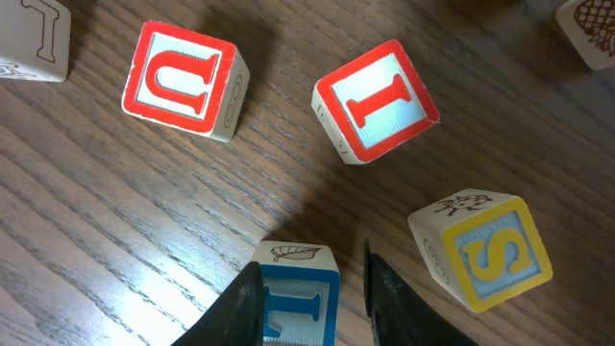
**If this image were projected onto a thin screen and watched from behind the screen, would the white cube @ <35, 19> appear to the left or right of the red-lettered cube @ <372, 104>?
A: right
B: left**
A

**If the red-lettered cube @ <372, 104> is towed to the left on screen, is it being pulled toward the white cube @ <35, 19>?
A: yes
B: no**
A

